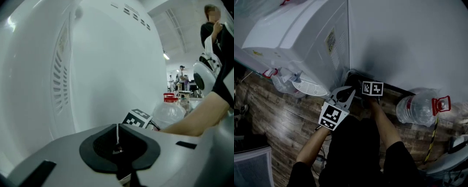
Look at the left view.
Which is further into the scene, the spot at pixel 104,57 or the spot at pixel 123,80? Answer: spot at pixel 123,80
Is the distance from the camera to the spot at pixel 168,117 smaller than the distance from the camera to the spot at pixel 162,51? Answer: Yes
Note to self: check how much farther the bottle at 168,113 is from the camera than the spot at pixel 62,63. I need it in cm. Digits only. Answer: 24
